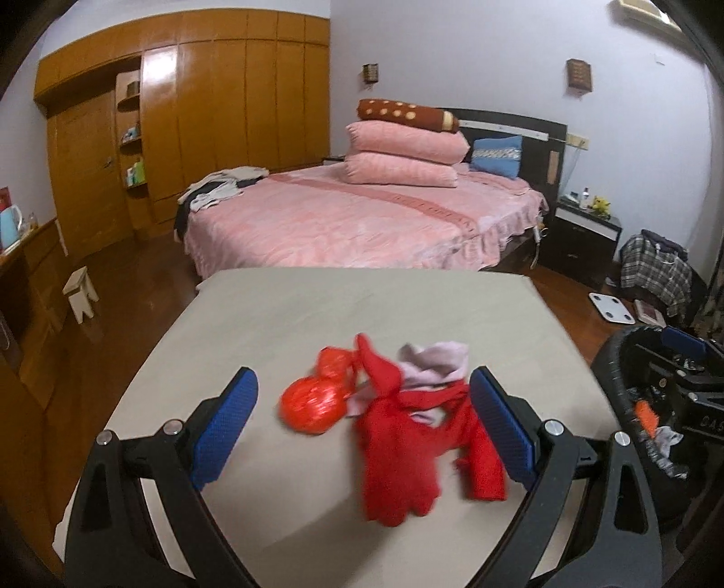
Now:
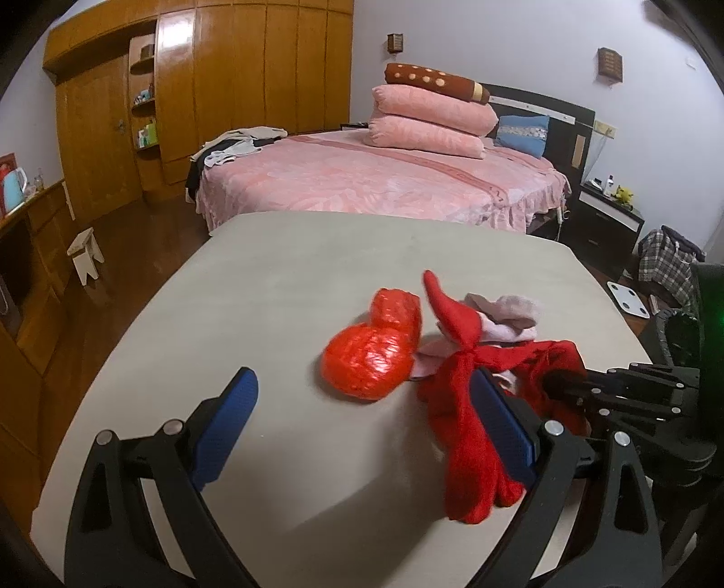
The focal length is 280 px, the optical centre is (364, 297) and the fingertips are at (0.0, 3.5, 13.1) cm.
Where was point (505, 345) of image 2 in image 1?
[434, 386]
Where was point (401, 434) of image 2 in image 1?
[340, 458]
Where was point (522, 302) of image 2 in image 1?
[442, 351]
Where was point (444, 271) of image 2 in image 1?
[389, 321]
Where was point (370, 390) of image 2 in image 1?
[313, 426]
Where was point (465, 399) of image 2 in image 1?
[373, 434]
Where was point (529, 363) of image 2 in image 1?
[455, 401]
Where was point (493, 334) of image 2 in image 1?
[418, 379]
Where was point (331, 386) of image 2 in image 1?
[286, 424]
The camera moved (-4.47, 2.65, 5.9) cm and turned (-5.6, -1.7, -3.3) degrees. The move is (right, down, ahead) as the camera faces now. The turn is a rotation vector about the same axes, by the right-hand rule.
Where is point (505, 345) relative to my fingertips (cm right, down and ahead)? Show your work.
Match in image 1: (434, 386)
Lens distortion: too large to triangulate
Depth ≈ 20.2 cm
Right of the camera ≈ 11.4 cm
Down from the camera ≈ 3.9 cm
From the fingertips = (right, down, depth) - fingertips = (11.4, 3.9, 20.2) - (0.0, 3.5, 13.1) = (11.4, 0.4, 7.1) cm
Would closing now pinch that exact spot? no
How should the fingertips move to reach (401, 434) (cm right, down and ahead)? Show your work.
Match in image 1: (340, 458)
Lens distortion: too large to triangulate
Depth ≈ 15.7 cm
Right of the camera ≈ 2.3 cm
Down from the camera ≈ 8.5 cm
From the fingertips = (right, down, depth) - fingertips = (2.3, 8.5, 15.7) - (0.0, 3.5, 13.1) = (2.3, 5.0, 2.6) cm
Would closing now pinch that exact spot? no
